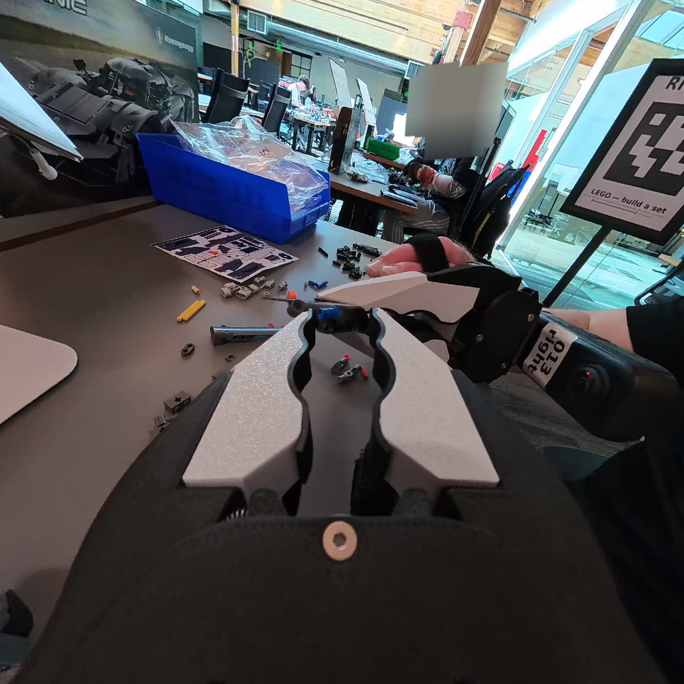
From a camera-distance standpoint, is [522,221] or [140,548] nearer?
[140,548]

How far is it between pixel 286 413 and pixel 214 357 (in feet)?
0.74

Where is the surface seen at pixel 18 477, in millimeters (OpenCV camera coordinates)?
(-191, 80, 169)

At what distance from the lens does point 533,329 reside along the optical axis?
0.21 meters

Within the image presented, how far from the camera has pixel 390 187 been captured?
1779 millimetres

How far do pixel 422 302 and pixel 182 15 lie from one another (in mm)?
7890

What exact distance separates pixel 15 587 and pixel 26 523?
0.03 m

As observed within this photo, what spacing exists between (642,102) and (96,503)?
113.1cm

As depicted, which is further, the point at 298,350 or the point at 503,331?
the point at 503,331

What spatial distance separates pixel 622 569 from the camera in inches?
10.65

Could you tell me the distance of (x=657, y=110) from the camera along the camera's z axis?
62.4 centimetres

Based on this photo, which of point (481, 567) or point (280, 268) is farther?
point (280, 268)

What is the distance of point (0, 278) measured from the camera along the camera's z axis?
28.9 cm

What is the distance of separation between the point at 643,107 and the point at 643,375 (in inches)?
35.81

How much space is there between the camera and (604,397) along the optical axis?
14.7 centimetres

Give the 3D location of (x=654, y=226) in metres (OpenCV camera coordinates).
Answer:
(0.721, -0.267, 0.663)

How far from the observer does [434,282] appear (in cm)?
17.0

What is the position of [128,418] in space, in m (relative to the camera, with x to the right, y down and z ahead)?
(-0.157, 0.056, 0.212)

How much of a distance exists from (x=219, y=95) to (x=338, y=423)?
2.43 meters

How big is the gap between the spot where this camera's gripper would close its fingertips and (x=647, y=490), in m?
0.37

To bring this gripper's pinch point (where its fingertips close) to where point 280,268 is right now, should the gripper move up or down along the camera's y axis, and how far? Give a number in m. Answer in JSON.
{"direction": "up", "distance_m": 0.100}

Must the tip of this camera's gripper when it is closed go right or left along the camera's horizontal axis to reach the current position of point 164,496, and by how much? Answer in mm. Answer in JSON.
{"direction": "left", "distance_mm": 37}

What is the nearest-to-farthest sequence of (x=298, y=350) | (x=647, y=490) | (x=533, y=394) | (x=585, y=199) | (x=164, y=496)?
1. (x=164, y=496)
2. (x=298, y=350)
3. (x=647, y=490)
4. (x=585, y=199)
5. (x=533, y=394)

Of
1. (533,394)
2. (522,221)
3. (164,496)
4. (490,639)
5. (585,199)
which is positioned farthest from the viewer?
(522,221)

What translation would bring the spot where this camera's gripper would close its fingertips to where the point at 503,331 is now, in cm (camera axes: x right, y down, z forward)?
(11.3, 0.8, 4.9)

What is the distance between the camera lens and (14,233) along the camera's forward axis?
352 mm

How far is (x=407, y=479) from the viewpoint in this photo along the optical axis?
6.7 centimetres
